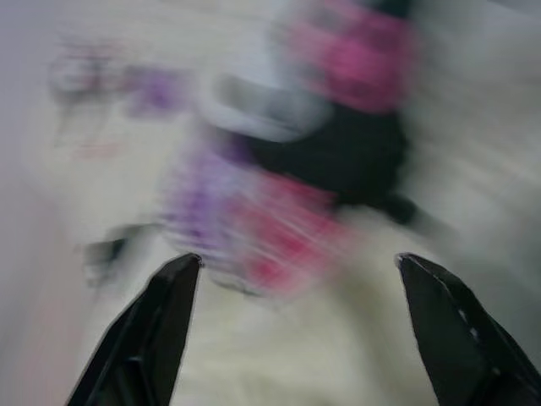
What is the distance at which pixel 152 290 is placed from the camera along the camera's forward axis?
3.24 inches

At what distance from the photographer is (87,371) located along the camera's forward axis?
6.5 centimetres

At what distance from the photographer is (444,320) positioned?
0.084 m

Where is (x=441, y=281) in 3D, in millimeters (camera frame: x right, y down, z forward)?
(43, 20, 86)

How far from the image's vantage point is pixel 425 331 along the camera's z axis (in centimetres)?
9.4

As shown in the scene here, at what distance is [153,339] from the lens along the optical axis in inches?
2.86

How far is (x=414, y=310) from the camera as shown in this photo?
0.101 metres

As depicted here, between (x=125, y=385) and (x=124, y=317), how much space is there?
0.56 inches

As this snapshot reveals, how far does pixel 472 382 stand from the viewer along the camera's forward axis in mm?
73

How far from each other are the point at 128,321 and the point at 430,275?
0.076m

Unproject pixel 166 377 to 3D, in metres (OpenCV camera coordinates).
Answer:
(-0.025, 0.041, 0.081)

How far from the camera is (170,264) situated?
3.81 inches

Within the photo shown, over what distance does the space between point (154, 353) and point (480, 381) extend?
6.8 cm

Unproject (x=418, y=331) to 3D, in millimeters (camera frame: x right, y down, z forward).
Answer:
(42, 37, 98)

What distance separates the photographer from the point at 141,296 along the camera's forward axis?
0.268 ft

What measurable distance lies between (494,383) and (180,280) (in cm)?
7.3
